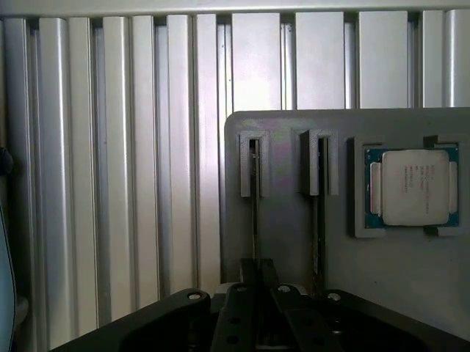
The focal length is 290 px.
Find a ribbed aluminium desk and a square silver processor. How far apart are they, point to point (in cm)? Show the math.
Ribbed aluminium desk: pixel (110, 184), depth: about 18.2 cm
Square silver processor: pixel (416, 187), depth: about 16.0 cm
Difference across the image: about 18.0 cm
Depth difference = 18.2 - 16.0 = 2.2 cm
Total distance = sqrt(difference across the image^2 + depth difference^2) = sqrt(18.0^2 + 2.2^2) = 18.1 cm
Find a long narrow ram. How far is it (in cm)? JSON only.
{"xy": [255, 213], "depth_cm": 17.1}
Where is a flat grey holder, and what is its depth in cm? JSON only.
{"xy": [286, 219], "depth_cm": 17.5}
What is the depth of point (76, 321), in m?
0.183
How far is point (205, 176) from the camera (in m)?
0.182
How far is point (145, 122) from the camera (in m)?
0.182
